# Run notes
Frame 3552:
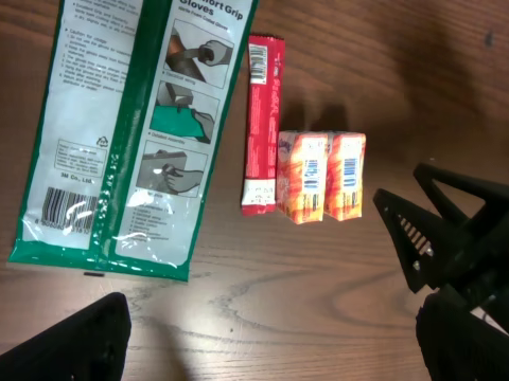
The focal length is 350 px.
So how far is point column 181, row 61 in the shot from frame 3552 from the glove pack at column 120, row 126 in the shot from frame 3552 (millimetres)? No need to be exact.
Approx. 68 mm

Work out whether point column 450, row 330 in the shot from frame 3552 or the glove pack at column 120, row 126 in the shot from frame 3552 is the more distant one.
The glove pack at column 120, row 126 in the shot from frame 3552

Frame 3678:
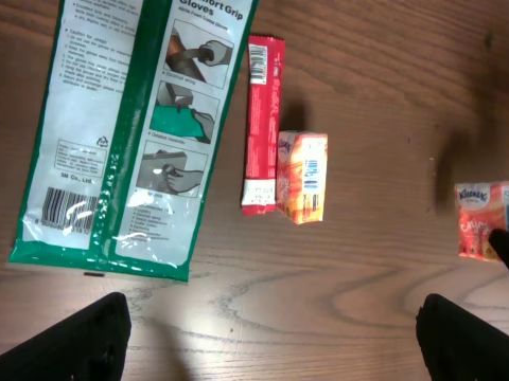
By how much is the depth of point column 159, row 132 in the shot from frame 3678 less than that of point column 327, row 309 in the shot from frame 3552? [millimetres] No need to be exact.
97 mm

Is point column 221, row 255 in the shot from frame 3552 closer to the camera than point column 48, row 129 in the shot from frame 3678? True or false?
False

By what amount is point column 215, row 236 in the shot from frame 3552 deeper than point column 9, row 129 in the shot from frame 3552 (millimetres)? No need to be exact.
Approx. 59 mm

